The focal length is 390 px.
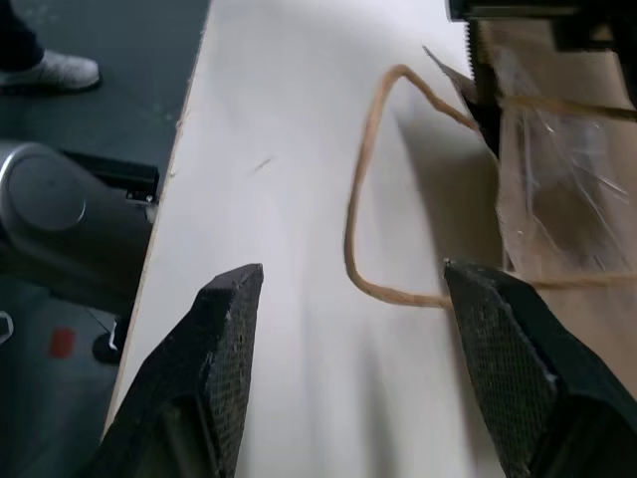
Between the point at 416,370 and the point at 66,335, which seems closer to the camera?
the point at 416,370

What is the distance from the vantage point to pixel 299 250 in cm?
17.8

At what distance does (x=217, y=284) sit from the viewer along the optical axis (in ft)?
0.274

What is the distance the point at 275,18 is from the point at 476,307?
0.237 m

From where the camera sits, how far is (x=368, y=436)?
15.0cm

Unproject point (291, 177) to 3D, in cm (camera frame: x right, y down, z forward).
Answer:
(-1.2, -3.1, 19.6)

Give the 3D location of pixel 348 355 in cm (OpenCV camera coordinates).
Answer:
(1.4, 4.8, 16.1)

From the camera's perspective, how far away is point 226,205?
0.181 metres

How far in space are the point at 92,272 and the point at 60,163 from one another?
96 millimetres

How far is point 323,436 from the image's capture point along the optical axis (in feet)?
0.477

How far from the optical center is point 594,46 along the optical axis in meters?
0.128

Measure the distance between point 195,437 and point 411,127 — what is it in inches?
8.32

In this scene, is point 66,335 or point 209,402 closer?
point 209,402

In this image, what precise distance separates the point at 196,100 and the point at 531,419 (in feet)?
0.663

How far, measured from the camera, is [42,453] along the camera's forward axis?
2.626 feet

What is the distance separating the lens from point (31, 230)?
0.925ft

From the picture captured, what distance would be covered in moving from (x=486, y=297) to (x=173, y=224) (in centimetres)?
13.6

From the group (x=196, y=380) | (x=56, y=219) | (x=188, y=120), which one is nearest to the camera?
(x=196, y=380)

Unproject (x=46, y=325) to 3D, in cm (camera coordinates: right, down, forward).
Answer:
(-62.2, 19.9, 89.0)

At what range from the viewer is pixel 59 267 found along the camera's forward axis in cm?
31.6

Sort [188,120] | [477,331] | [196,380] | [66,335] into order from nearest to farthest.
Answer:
[196,380]
[477,331]
[188,120]
[66,335]

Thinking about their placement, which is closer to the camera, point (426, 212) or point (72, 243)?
point (426, 212)
